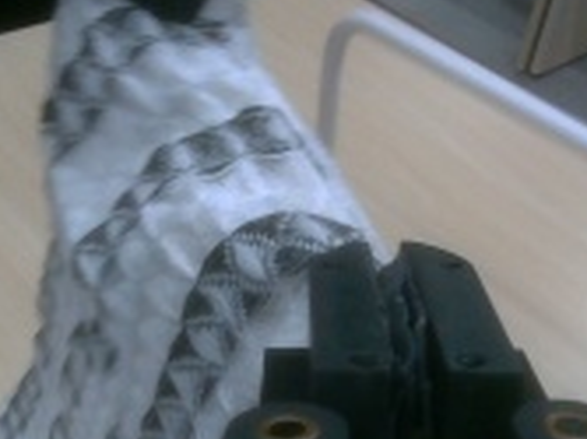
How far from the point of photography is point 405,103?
0.582 m

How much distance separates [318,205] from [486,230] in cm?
37.9

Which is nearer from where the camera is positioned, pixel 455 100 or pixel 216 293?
pixel 216 293

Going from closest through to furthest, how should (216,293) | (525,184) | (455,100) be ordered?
(216,293) → (525,184) → (455,100)

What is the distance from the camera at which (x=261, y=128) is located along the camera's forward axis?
5.50 inches

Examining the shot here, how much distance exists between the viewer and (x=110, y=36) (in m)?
0.159

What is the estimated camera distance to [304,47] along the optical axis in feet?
2.078

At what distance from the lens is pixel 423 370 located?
0.273ft

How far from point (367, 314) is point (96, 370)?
65 mm

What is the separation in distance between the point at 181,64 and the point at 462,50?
1896 millimetres

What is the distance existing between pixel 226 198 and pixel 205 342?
0.023 meters

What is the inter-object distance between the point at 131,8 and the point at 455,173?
1.277ft

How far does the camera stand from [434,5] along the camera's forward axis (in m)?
2.131

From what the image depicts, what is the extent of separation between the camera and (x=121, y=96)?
0.508ft

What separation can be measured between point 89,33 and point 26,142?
1.210 ft

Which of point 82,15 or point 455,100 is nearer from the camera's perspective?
point 82,15

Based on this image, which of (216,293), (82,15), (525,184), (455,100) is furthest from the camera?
(455,100)

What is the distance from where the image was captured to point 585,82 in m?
1.902

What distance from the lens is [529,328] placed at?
41.8 centimetres

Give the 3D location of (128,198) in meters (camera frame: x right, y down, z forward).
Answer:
(-0.028, -0.003, 0.130)

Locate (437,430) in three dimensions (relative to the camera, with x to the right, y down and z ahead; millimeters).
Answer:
(15, 22, 77)

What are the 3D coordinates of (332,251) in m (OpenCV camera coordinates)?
(0.006, 0.005, 0.108)
